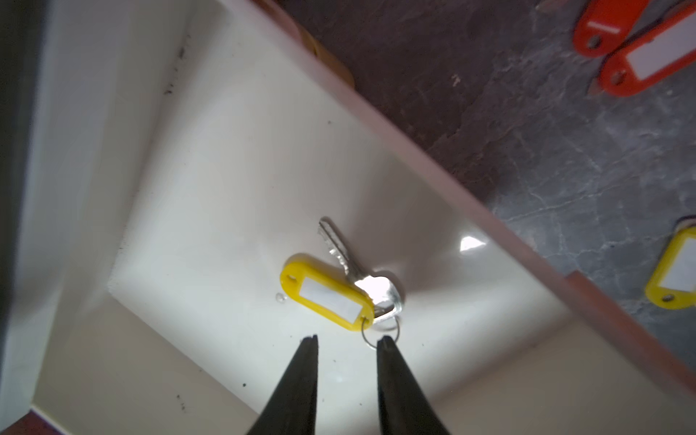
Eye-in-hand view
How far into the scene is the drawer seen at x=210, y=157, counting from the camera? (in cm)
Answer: ~11.1 cm
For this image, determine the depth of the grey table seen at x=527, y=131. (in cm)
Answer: ~14.3 cm
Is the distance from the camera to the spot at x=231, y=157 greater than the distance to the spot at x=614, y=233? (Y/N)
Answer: N
